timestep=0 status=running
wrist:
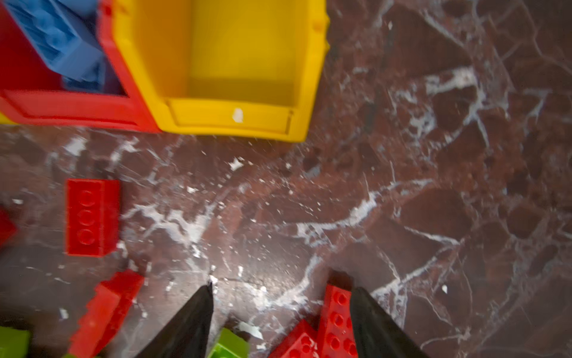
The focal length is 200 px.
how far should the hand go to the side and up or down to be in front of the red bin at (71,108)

Go 161 mm to the left and 64 mm up.

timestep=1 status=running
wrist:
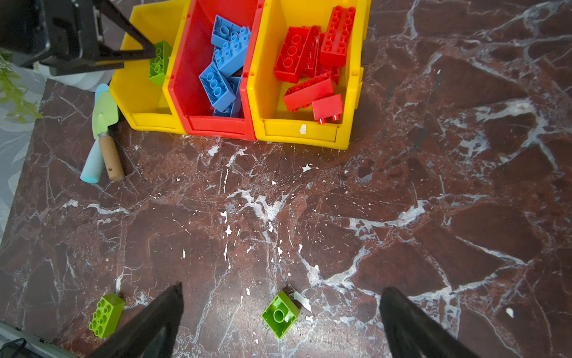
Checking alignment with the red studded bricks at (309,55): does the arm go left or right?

Right, no doubt.

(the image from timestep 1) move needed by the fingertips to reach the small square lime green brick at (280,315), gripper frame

Roughly 5 mm to the right, 154 mm down and 85 mm forward.

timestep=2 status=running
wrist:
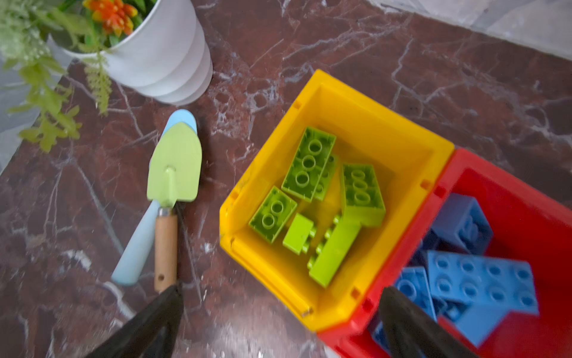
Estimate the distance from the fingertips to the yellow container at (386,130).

Approximately 144 mm.

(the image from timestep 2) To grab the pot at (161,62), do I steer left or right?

The pot at (161,62)? left.

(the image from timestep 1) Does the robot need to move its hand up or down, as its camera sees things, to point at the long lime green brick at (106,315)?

Go down.

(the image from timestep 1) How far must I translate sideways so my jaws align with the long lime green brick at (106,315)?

Something like 264 mm to the left.

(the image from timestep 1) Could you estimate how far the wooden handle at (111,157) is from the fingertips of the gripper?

It's 419 mm.

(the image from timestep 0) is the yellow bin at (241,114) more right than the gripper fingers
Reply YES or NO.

NO

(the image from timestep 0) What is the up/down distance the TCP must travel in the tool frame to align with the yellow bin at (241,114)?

Target offset 60 mm up.

